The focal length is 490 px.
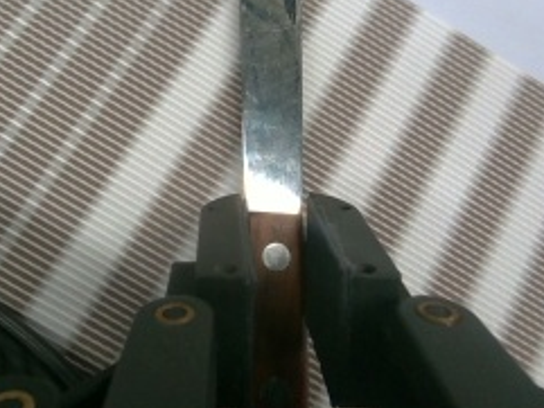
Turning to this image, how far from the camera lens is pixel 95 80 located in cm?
11.3

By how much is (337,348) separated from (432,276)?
55 mm

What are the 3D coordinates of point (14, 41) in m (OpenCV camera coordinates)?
(-0.060, -0.038, 0.110)

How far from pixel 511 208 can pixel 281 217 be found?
0.229 feet

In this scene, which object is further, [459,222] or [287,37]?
[459,222]

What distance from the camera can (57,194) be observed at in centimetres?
10.7

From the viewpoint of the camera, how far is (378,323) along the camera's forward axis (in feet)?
0.253

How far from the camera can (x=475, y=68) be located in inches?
5.36

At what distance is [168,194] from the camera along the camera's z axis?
112mm

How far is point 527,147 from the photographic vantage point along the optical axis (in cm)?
13.6

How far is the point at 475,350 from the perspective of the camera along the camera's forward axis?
0.065 metres

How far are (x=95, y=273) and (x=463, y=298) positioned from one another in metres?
0.089

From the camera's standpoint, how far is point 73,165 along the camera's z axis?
10.8cm

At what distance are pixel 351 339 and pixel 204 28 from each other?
83mm

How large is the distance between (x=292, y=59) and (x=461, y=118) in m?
0.056

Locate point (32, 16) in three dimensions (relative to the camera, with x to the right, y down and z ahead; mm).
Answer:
(-57, -45, 112)

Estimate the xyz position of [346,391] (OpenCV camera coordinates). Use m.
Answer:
(0.012, 0.030, 0.078)

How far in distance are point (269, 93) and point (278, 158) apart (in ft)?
0.045

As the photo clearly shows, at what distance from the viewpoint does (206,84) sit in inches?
4.67

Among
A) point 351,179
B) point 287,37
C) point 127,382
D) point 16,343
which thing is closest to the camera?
point 127,382

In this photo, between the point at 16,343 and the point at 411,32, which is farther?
the point at 411,32

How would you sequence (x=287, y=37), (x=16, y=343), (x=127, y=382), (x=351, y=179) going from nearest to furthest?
1. (x=127, y=382)
2. (x=16, y=343)
3. (x=287, y=37)
4. (x=351, y=179)

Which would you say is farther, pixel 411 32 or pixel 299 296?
pixel 411 32
